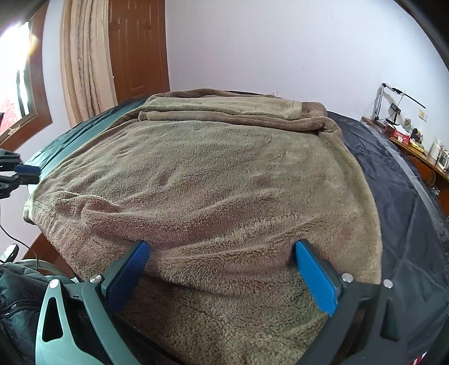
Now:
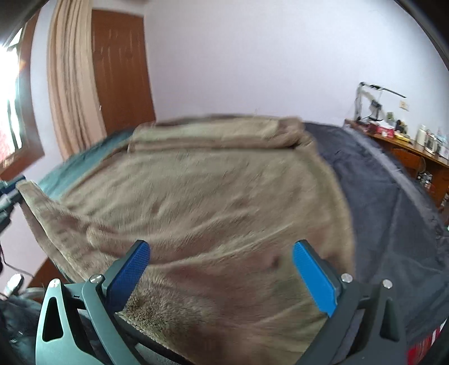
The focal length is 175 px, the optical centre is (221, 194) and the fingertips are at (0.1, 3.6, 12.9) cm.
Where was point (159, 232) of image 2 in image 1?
[167, 206]
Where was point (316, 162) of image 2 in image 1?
[342, 151]
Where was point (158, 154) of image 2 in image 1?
[171, 123]
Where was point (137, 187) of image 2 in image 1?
[146, 155]
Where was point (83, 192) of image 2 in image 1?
[85, 157]
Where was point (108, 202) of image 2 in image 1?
[111, 168]
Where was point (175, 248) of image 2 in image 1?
[186, 228]
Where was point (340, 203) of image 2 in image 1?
[368, 197]
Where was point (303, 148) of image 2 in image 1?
[328, 135]
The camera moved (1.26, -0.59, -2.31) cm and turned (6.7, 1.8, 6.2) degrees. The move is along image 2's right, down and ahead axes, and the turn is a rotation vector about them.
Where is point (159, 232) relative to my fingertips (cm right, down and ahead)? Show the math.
In image 1: (167, 206)
Lens distortion: small
Corrected for the turn = (167, 206) rotated by (-6.7, -1.8, -6.2) degrees = (163, 233)
Shift in x = 163 - 159 = 4 px, too small to triangulate
Depth ~ 14.8 cm
Right of the camera ~ -5.6 cm
Down from the camera ~ 3.5 cm
From the fingertips = (right, down, depth) - fingertips = (-5.6, 3.5, 14.8) - (0.1, 3.6, 12.9) = (-5.7, -0.1, 1.9) cm
Would the fingertips close on that exact spot? no
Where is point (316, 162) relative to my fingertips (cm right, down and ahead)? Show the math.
In image 1: (342, 151)
Lens distortion: too large to triangulate
Depth ~ 22.7 cm
Right of the camera ~ 14.1 cm
Down from the camera ~ -4.7 cm
From the fingertips = (right, down, depth) - fingertips = (14.1, -4.7, 22.7) - (0.1, 3.6, 12.9) = (14.0, -8.3, 9.8) cm
Would the fingertips close on that exact spot? no
